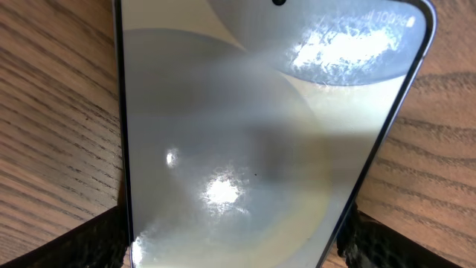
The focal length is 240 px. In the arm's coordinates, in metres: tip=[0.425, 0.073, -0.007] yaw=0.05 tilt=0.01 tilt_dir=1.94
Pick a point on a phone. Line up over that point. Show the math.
Phone: pixel (265, 82)
Where the gripper would land: (236, 219)
Error right in the picture ≈ 0.008 m
Error up in the picture ≈ 0.055 m
Picture right, in the arm's axes = (cos(yaw), sin(yaw)) = (cos(0.05), sin(0.05)) = (0.999, 0.050)
Picture up, in the arm's axes = (-sin(yaw), cos(yaw)) = (-0.050, 0.999)
Move = error right * picture right + error up * picture up = 0.008 * (0.999, 0.050) + 0.055 * (-0.050, 0.999) = (0.005, 0.055) m
Target = tip + move = (0.425, 0.073) + (0.005, 0.055) = (0.430, 0.128) m
Length of the move = sqrt(0.005^2 + 0.055^2) = 0.055 m
Lined up already (within 0.02 m)? 0.055 >= 0.02, so no
